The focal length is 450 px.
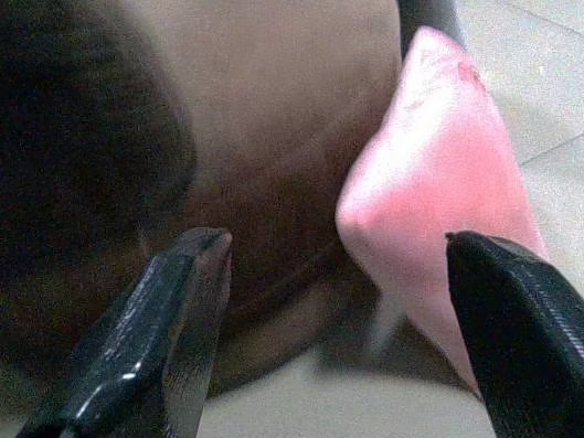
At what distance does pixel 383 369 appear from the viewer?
1.895 feet

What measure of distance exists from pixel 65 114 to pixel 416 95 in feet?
0.984

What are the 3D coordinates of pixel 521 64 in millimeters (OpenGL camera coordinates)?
(480, 323, -922)

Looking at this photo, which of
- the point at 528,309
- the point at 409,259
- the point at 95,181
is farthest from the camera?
the point at 409,259

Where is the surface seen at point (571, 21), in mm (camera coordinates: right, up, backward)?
(624, 442, -978)

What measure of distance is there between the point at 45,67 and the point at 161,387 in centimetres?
23.0

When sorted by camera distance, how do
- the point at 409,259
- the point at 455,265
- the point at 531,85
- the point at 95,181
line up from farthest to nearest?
1. the point at 531,85
2. the point at 409,259
3. the point at 95,181
4. the point at 455,265

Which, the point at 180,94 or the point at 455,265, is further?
the point at 180,94

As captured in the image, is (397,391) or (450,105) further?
(397,391)

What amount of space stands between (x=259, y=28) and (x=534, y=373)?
0.443 m

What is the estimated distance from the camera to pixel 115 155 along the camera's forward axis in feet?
0.954

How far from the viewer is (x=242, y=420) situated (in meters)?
0.577

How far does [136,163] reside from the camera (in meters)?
0.306

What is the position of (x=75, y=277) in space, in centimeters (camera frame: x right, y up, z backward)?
(-17.0, -4.6, -36.0)

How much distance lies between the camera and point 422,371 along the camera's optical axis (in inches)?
22.21

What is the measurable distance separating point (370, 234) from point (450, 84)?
0.596 feet

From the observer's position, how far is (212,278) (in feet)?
0.281

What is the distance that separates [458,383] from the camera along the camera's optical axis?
546 millimetres

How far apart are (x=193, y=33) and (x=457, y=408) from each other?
51.4 centimetres

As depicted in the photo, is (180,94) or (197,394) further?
(180,94)

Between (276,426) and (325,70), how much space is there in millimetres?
422

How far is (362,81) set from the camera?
0.417 m

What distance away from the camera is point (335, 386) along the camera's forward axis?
1.893 feet
